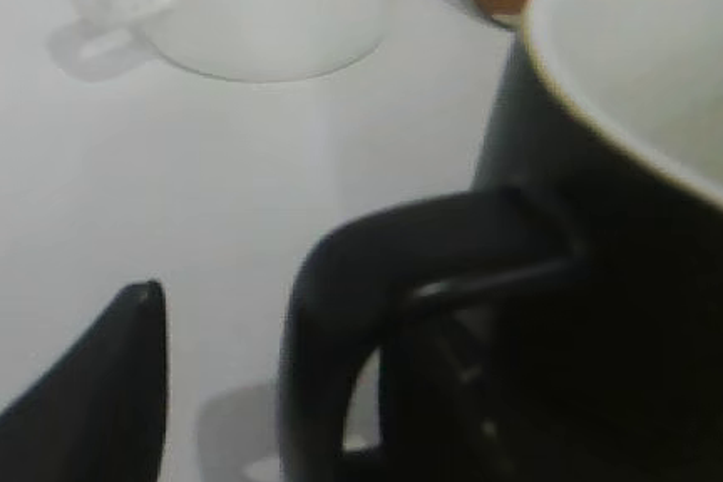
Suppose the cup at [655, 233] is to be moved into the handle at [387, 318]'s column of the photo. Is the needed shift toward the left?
yes
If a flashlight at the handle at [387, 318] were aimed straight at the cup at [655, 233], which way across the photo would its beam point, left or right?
right
